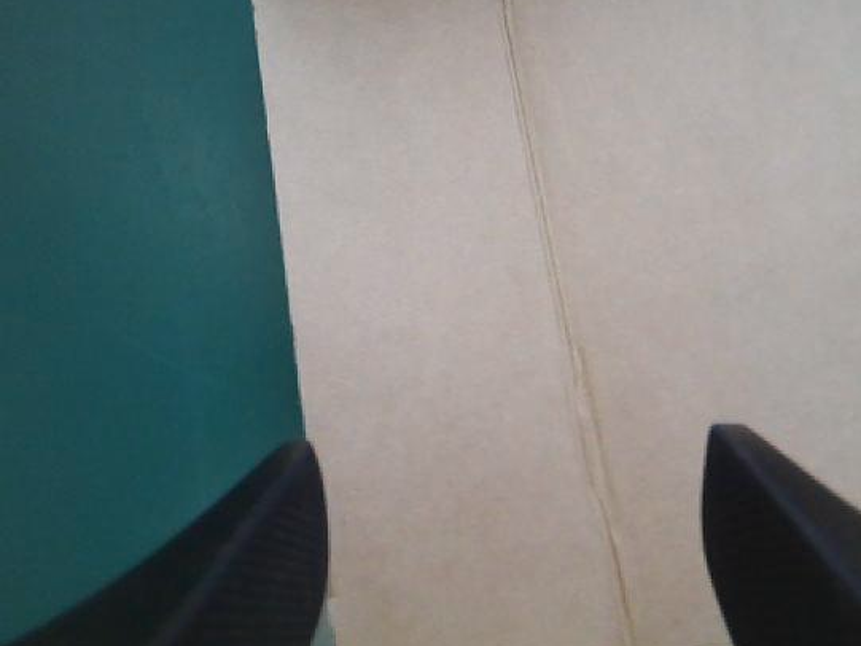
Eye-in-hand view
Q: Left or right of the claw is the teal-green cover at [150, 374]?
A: left
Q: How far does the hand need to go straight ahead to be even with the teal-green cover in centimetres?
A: 19.6 centimetres
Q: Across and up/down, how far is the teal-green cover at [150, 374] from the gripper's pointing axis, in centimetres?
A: left by 14.7 centimetres; down by 8.1 centimetres
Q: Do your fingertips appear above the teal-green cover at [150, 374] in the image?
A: no
